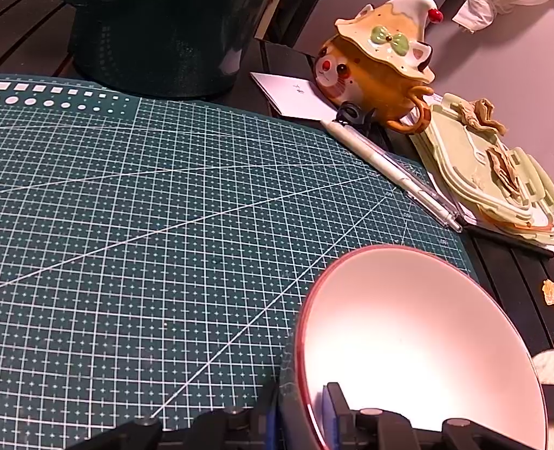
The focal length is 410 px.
Prompt: Do you have the bowl in sight?
Response: yes

Prompt: Can you see the dark worktop?
Response: yes

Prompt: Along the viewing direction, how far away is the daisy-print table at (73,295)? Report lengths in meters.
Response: not found

